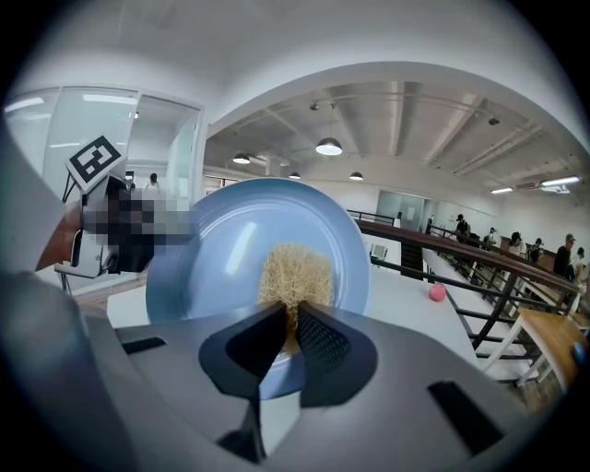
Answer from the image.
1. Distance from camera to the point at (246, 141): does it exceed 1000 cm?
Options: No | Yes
No
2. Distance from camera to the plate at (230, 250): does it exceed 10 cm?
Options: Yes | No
Yes
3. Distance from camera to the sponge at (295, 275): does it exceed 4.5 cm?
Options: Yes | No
Yes
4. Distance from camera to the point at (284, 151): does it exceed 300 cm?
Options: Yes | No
Yes
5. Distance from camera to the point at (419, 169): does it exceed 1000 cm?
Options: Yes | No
No
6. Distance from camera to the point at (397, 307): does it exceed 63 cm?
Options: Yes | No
No
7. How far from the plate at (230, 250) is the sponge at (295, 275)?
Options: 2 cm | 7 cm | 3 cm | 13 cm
13 cm
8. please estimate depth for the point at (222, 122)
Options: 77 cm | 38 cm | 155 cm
155 cm
